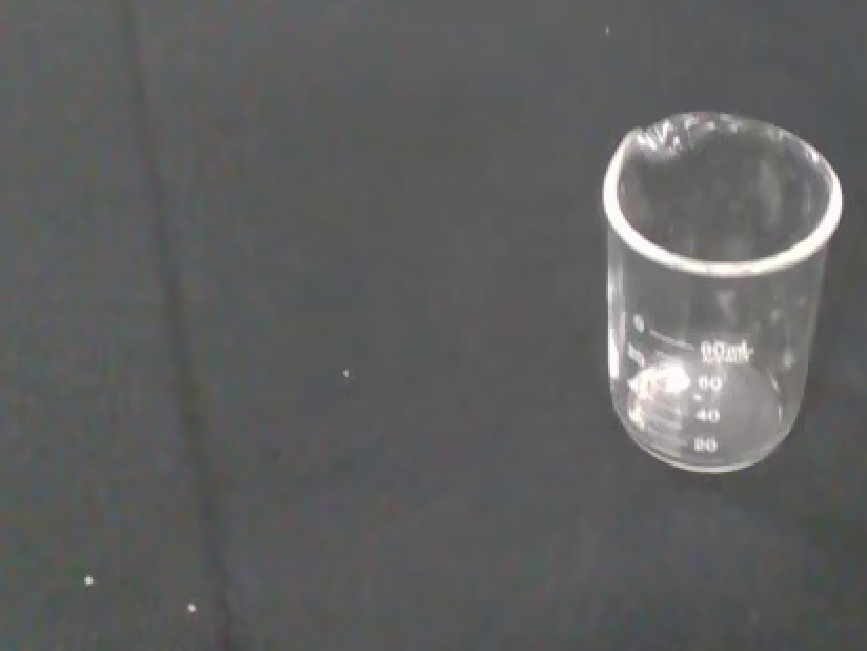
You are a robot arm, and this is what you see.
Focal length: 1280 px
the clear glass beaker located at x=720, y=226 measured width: 0.05 metres
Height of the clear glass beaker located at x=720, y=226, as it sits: 0.08 metres
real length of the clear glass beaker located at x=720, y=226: 0.09 metres
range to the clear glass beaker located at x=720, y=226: 0.32 metres
